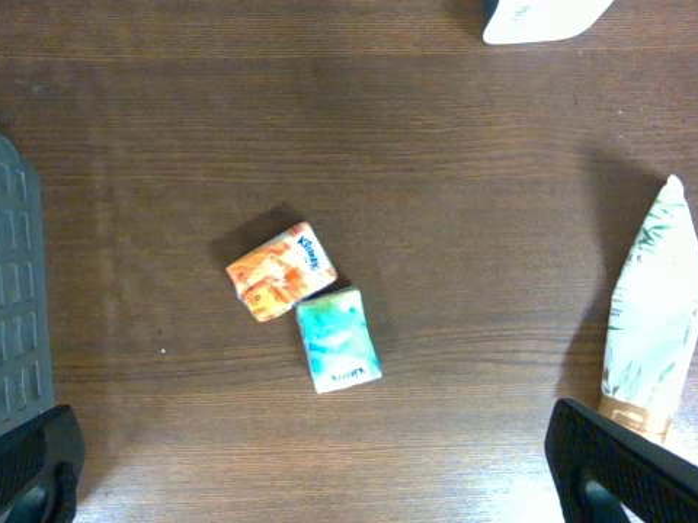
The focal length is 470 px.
Query: How far away does point (117,385) sit from the point where this was shot in m? Roughly is fine.
Result: Somewhere near 0.38 m.
Query: how far apart point (496,262) and point (559,116)
Give it in m. Roughly is fine.
Result: Best guess: 0.14 m.
Query: How far from the camera would you say point (420,282) is in m? Roughly is fine.
Result: It's about 0.41 m away.
